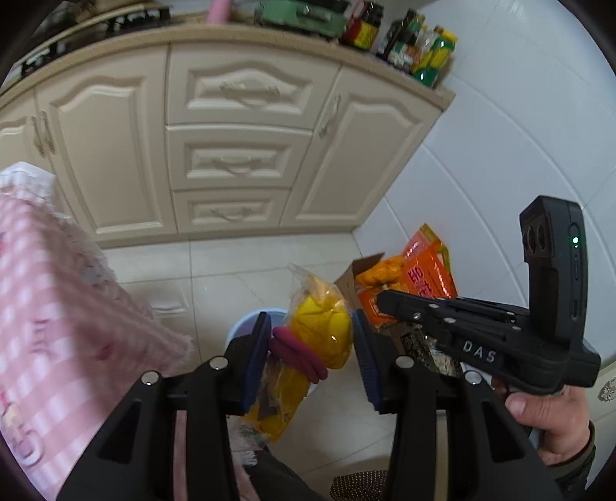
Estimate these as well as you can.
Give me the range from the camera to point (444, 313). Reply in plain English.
Close to 13 cm.
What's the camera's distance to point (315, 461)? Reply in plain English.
It's roughly 60 cm from the lens.
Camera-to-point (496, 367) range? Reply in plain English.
That's 8 cm.
